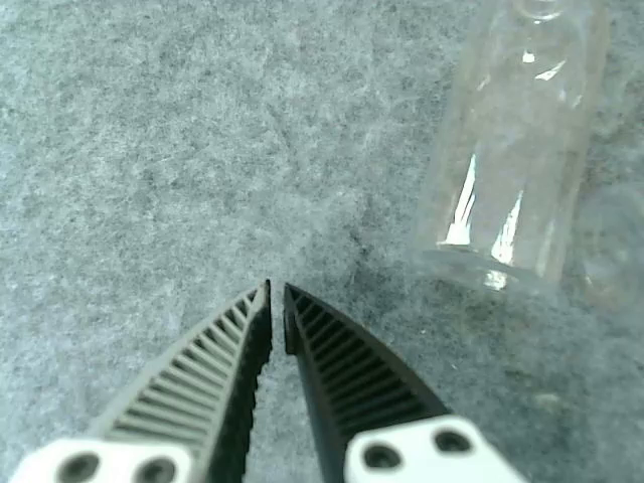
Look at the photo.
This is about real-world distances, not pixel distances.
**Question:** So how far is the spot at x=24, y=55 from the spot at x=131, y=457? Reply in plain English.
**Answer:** The distance separating the spot at x=24, y=55 and the spot at x=131, y=457 is roughly 15.9 cm.

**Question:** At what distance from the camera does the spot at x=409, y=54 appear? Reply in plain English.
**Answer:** The camera sees the spot at x=409, y=54 at a depth of 15.7 cm.

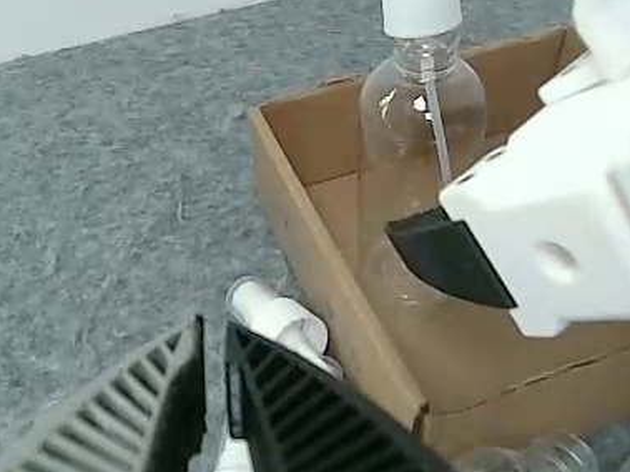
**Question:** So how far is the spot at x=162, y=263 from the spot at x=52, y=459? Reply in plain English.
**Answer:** The distance separating the spot at x=162, y=263 and the spot at x=52, y=459 is roughly 29.7 cm.

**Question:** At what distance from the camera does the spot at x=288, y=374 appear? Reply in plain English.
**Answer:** The camera sees the spot at x=288, y=374 at a depth of 11.4 cm.

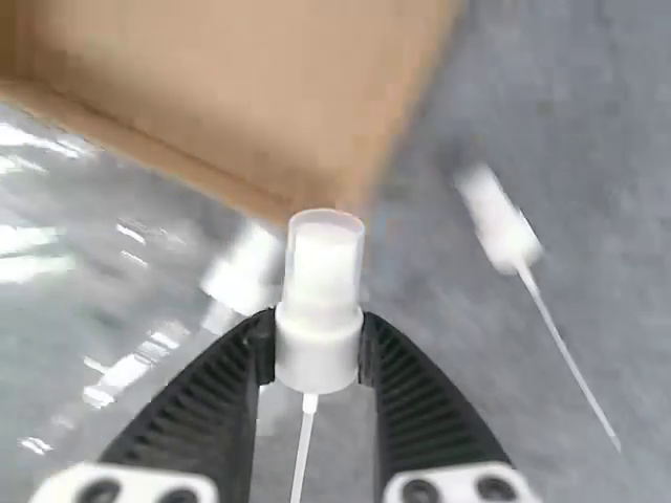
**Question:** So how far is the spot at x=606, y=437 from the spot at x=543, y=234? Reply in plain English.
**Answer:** The distance separating the spot at x=606, y=437 and the spot at x=543, y=234 is roughly 12.7 cm.

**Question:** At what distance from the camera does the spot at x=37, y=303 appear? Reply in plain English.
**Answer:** The camera sees the spot at x=37, y=303 at a depth of 22.1 cm.

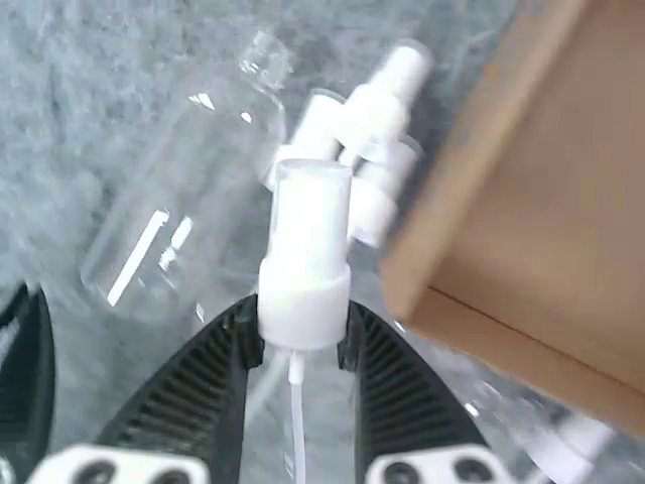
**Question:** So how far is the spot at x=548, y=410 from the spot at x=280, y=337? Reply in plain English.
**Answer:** The distance separating the spot at x=548, y=410 and the spot at x=280, y=337 is roughly 16.2 cm.

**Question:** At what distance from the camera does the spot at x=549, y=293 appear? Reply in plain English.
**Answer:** The camera sees the spot at x=549, y=293 at a depth of 20.4 cm.

